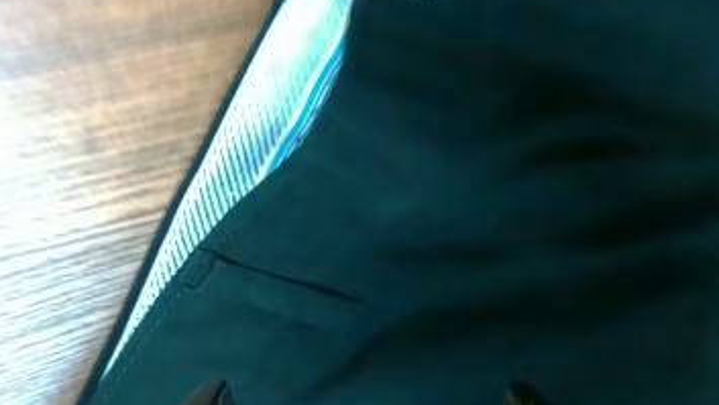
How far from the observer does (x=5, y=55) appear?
0.177m

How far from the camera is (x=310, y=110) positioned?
19.0 centimetres

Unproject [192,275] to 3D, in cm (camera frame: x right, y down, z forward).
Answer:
(-5.0, 2.2, 20.1)

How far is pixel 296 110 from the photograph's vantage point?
0.190 meters

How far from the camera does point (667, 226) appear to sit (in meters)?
0.225

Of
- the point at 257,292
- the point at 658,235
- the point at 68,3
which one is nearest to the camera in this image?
the point at 68,3

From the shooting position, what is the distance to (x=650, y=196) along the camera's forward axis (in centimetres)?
22.1

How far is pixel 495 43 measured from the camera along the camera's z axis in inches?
7.80

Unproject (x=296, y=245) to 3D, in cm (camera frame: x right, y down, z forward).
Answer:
(-1.9, 1.3, 19.9)

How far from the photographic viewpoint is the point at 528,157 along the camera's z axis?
0.682ft

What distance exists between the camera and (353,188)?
19.8 cm

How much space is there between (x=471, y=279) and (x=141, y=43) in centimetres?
12.2

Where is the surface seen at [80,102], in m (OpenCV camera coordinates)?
(-0.078, -0.028, 0.185)

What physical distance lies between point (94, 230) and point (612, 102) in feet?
0.543

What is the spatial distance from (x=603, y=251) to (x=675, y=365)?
0.179 ft

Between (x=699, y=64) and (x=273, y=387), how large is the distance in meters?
0.176

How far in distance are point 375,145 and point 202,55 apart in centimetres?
5.7

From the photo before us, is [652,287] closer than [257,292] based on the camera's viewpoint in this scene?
No

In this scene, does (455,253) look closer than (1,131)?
No

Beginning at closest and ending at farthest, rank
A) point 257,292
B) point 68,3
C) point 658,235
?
point 68,3 → point 257,292 → point 658,235

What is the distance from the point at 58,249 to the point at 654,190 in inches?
7.48

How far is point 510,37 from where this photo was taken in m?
0.199
